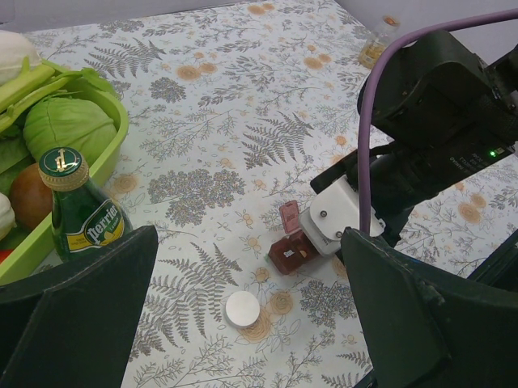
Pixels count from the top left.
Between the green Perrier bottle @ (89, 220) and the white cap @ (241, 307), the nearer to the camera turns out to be the green Perrier bottle.
